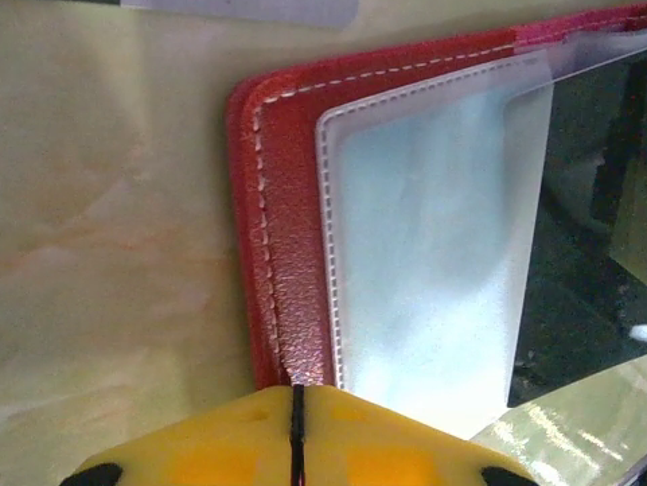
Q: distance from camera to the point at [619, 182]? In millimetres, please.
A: 122
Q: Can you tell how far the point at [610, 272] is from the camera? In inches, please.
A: 5.3
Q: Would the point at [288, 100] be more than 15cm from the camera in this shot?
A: no
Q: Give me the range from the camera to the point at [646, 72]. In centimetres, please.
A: 11.2
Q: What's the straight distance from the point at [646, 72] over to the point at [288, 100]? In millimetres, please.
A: 84
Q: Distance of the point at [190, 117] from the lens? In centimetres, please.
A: 6.8
